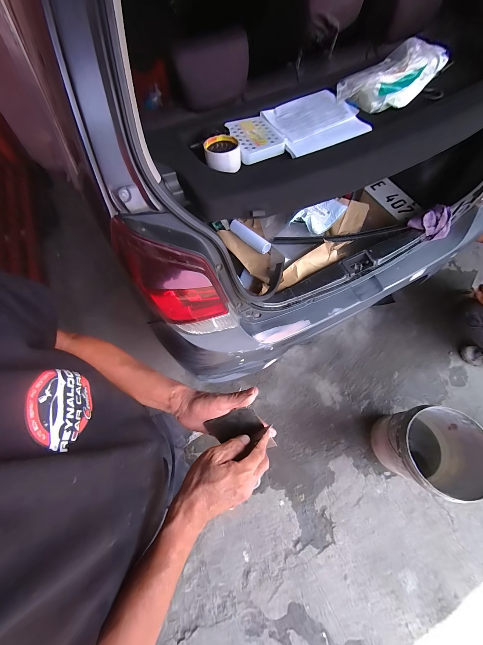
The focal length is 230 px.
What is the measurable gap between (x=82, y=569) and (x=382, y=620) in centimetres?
147.2

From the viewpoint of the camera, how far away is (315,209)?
1063mm

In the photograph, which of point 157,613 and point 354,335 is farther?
point 354,335

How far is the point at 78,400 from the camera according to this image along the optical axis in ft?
0.81

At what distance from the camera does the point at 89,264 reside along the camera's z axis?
76.37 inches

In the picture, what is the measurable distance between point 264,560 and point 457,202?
5.526 feet

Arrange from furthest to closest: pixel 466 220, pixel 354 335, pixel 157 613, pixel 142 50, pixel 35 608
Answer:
pixel 354 335 > pixel 466 220 > pixel 142 50 > pixel 157 613 > pixel 35 608

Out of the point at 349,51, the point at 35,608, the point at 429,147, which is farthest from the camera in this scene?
the point at 349,51

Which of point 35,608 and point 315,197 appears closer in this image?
point 35,608

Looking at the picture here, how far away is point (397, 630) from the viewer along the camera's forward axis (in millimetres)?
958

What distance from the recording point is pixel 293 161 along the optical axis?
0.52 m

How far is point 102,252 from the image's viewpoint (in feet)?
6.36

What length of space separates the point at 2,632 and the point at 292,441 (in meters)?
1.24

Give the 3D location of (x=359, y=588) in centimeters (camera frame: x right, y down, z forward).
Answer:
(51.4, 115.9, 101.5)

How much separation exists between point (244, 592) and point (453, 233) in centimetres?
176.4

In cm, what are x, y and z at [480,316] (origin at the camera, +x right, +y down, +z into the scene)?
(119.9, -2.9, 116.8)

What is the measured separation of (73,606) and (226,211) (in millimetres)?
610

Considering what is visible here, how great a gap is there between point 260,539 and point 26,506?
4.188ft

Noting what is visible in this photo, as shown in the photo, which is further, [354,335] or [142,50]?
[354,335]

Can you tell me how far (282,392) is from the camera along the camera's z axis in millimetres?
1335

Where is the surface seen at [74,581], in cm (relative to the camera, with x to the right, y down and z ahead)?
(-14.3, 22.0, 19.8)

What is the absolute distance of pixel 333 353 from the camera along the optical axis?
141.3 cm

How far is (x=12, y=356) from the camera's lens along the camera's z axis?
0.656 ft
